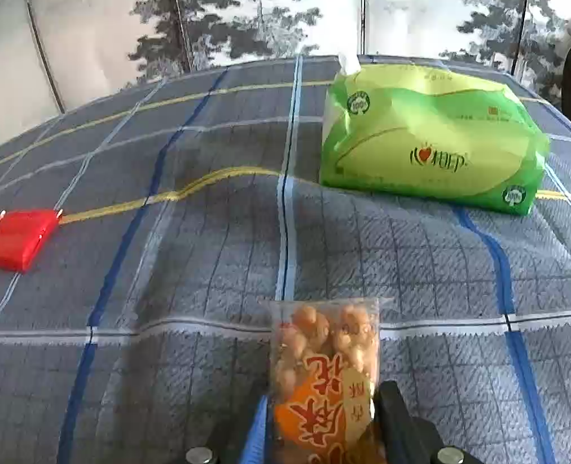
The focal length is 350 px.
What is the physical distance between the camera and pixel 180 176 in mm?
240

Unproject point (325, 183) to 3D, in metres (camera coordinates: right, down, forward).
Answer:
(0.023, -0.029, 0.205)

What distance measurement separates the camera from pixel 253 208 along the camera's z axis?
0.612ft

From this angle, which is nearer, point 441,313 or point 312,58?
point 441,313

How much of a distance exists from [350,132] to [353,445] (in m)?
0.153

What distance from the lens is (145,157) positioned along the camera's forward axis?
11.11 inches

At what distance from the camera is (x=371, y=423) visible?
0.092m

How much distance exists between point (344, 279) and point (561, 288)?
0.362ft

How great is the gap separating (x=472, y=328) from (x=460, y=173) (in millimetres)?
87

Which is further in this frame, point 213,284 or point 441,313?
point 213,284

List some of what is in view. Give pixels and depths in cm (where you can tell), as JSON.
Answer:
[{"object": "red snack bar", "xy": [17, 238]}, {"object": "green tissue pack", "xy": [429, 134], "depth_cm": 17.0}]

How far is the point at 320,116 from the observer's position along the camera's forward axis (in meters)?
0.299

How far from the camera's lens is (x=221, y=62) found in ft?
2.918

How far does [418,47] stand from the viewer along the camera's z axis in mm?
883

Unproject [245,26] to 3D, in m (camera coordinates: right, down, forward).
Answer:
(-0.122, -0.569, 0.828)

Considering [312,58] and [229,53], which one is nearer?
[312,58]

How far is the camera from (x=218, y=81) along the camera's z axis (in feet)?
1.399

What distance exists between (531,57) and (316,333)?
120.1 centimetres
